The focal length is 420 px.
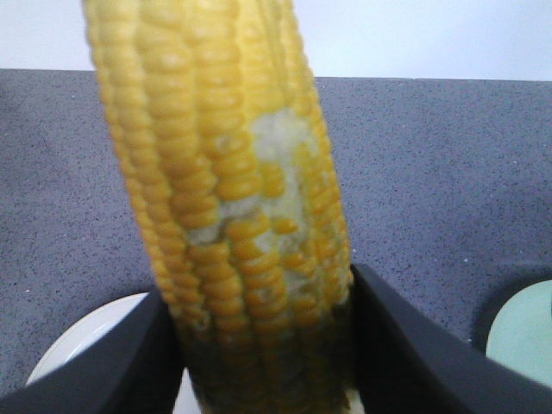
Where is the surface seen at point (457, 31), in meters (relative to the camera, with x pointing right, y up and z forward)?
(0.235, 0.195, 0.522)

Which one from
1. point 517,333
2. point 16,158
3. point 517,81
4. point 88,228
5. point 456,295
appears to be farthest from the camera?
point 517,81

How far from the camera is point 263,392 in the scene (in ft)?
0.307

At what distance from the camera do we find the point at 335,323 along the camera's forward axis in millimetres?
85

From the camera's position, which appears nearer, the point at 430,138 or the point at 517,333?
the point at 517,333

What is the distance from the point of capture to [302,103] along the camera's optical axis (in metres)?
0.082

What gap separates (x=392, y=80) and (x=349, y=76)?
2.26 inches

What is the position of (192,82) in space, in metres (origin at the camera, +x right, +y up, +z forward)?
(-0.012, 0.019, 0.073)

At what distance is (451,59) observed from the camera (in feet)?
1.835

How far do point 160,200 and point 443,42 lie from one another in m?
0.551

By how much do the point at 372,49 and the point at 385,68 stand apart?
0.040 m

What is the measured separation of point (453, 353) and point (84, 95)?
0.568 meters

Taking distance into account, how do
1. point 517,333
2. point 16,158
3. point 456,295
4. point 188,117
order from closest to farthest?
point 188,117, point 517,333, point 456,295, point 16,158

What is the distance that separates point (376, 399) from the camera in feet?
0.303

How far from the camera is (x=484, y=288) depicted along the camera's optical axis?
1.375 feet

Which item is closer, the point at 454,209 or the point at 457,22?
the point at 454,209

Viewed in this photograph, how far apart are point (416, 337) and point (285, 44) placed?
5.9 centimetres

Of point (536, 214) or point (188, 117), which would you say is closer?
point (188, 117)

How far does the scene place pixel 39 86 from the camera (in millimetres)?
558

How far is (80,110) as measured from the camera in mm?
536

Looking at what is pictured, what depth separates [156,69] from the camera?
0.072m

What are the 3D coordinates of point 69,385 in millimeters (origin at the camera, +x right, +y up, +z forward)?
(-31, -31, 68)
